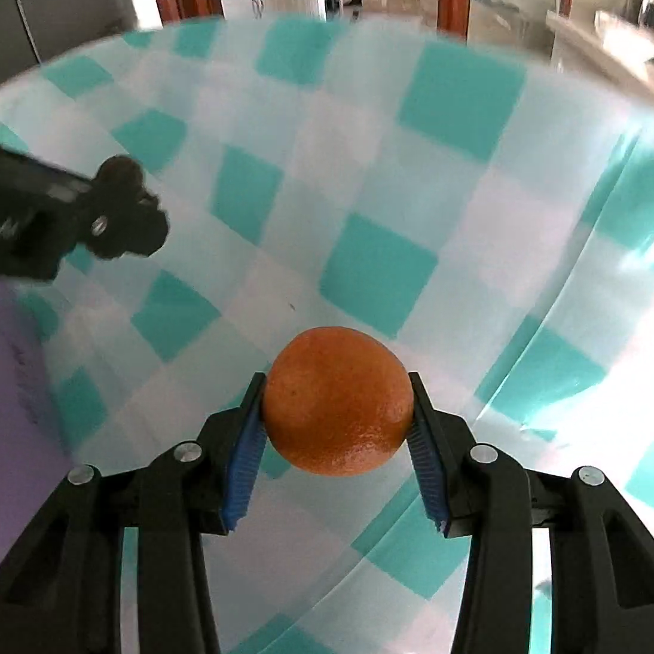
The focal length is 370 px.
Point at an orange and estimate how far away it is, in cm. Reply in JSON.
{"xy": [339, 403], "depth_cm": 9.5}
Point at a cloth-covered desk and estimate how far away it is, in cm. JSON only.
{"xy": [376, 266], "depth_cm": 21.4}
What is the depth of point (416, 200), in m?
0.195
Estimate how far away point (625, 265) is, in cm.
14.4
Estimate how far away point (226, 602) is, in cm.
15.0
